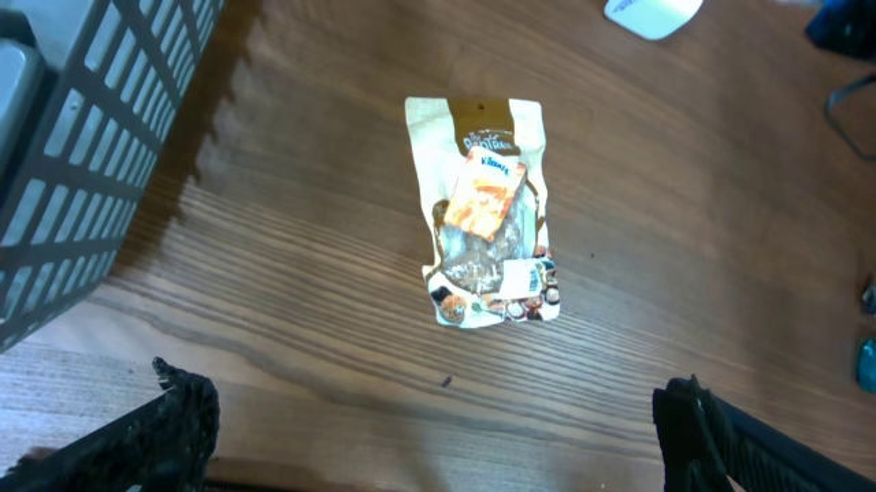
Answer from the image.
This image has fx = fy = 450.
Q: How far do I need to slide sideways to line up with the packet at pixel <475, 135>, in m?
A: 0.034 metres right, more or less.
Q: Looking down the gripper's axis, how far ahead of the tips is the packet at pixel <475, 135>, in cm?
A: Estimated 36.2 centimetres.
